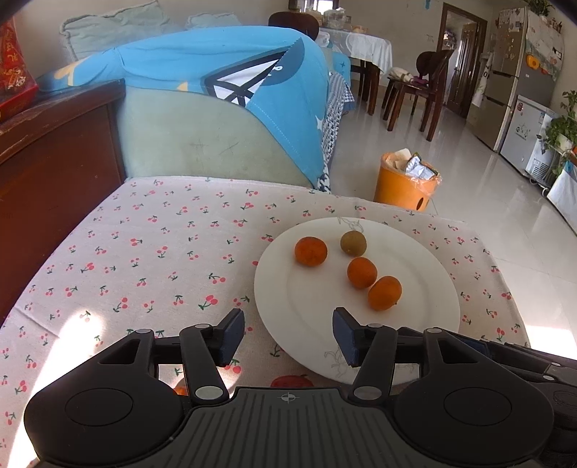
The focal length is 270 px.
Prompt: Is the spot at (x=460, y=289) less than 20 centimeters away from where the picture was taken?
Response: No

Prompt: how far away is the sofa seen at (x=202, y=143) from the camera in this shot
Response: The camera is separated from the sofa seen at (x=202, y=143) by 36.2 centimeters.

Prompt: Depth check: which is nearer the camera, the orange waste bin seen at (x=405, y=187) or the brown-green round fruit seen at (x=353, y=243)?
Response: Checking the orange waste bin seen at (x=405, y=187) against the brown-green round fruit seen at (x=353, y=243), the one with less depth is the brown-green round fruit.

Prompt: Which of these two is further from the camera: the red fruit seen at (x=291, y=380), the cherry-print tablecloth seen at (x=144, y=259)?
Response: Of the red fruit seen at (x=291, y=380) and the cherry-print tablecloth seen at (x=144, y=259), the camera is farther from the cherry-print tablecloth.

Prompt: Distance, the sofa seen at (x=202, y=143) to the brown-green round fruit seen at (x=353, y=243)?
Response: From the sofa seen at (x=202, y=143) to the brown-green round fruit seen at (x=353, y=243) it is 25.1 centimeters.

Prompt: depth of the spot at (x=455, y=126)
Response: As far as I can tell, the spot at (x=455, y=126) is 276.3 centimeters from the camera.

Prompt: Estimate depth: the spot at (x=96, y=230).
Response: The distance between the lens and the spot at (x=96, y=230) is 28.9 centimeters.

